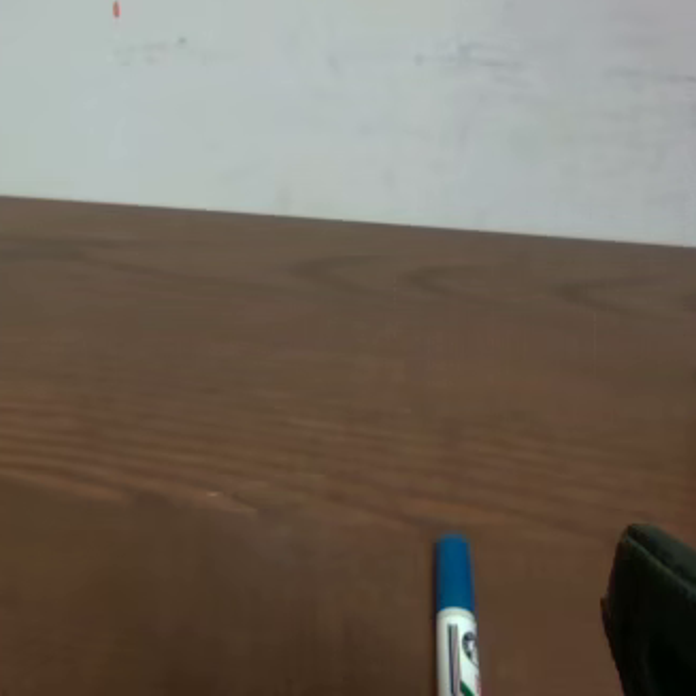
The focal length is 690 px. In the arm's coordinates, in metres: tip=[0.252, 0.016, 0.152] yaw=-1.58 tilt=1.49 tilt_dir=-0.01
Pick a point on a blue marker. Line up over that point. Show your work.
Blue marker: at (456, 624)
Going straight down, the gripper lands: below the image
Offset right in the image: about 0.072 m
Offset up in the image: about 0.099 m
Image right, in the arm's axes = (cos(yaw), sin(yaw)) = (cos(-1.58), sin(-1.58)) = (-0.009, -1.000)
Image up, in the arm's axes = (-sin(yaw), cos(yaw)) = (1.000, -0.009)
Move = offset right * image right + offset up * image up = 0.072 * (-0.009, -1.000) + 0.099 * (1.000, -0.009) = (0.098, -0.073) m
Target = tip + move = (0.252, 0.016) + (0.098, -0.073) = (0.350, -0.057) m
Length of the move = sqrt(0.098^2 + (-0.073)^2) = 0.122 m
Lined up already (within 0.02 m)? 0.122 >= 0.02, so no
